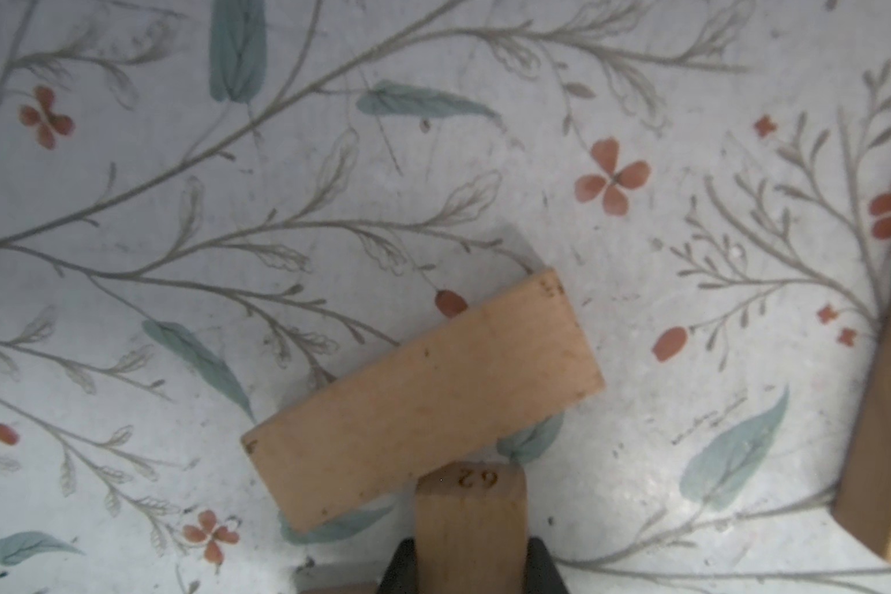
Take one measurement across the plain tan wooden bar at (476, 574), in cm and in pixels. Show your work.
Physical size ≈ 2.3 cm
Opposite edges: (418, 575), (523, 574)
Apparent size = √((523 - 418)² + (575 - 574)²) = 105 px
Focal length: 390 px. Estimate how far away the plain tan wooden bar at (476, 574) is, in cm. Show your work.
Distance = focal length × physical size / apparent size = 390 × 2.3 / 105 = 8.5 cm
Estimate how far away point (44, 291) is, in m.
0.096
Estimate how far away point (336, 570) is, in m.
0.104
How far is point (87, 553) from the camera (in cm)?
11.1
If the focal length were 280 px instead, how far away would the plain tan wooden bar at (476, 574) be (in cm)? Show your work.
Distance = focal length × physical size / apparent size = 280 × 2.3 / 105 = 6.1 cm
